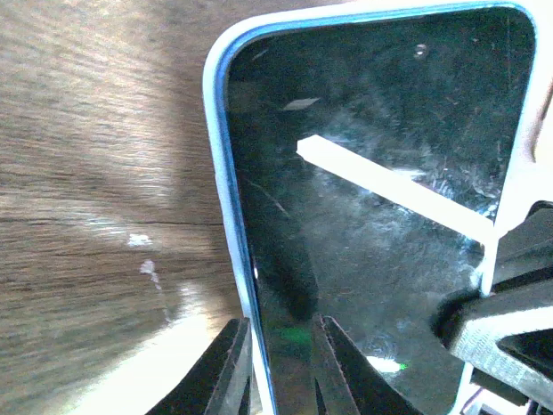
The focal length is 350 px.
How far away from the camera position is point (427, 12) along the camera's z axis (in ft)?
0.251

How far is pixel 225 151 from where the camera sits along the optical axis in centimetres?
8.5

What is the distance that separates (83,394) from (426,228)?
10.0cm

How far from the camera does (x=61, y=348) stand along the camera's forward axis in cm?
7.8

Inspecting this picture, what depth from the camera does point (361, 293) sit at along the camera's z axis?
102mm

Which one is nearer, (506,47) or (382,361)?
(506,47)

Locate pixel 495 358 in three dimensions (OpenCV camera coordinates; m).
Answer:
(0.070, 0.048, 0.110)

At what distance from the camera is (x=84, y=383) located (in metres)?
0.084

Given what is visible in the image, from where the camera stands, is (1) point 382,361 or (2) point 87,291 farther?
(1) point 382,361

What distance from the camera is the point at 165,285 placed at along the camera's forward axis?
3.67 inches

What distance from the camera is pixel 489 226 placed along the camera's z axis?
102mm

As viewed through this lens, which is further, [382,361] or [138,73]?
[382,361]

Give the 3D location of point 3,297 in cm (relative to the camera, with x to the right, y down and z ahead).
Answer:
(-5.3, 1.8, 6.7)

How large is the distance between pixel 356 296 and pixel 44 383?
80 millimetres

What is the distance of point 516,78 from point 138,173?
9.5 centimetres

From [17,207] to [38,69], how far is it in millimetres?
26

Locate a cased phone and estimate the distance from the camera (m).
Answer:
[356, 252], 0.097 m

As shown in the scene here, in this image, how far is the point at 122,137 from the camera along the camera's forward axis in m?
0.076
